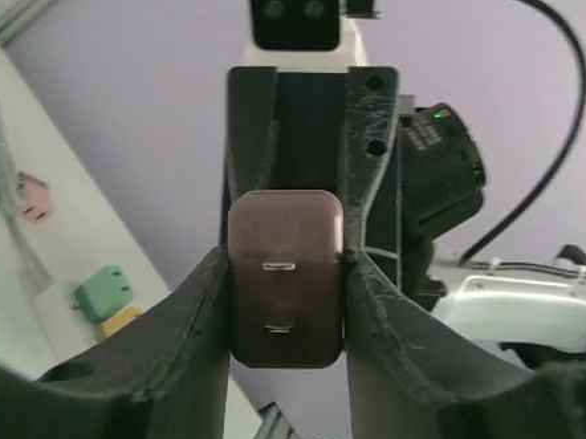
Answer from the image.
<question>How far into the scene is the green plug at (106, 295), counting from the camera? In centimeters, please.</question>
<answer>That's 55.4 centimeters.</answer>
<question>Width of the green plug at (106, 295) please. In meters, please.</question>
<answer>I'd put it at 0.052 meters.</answer>
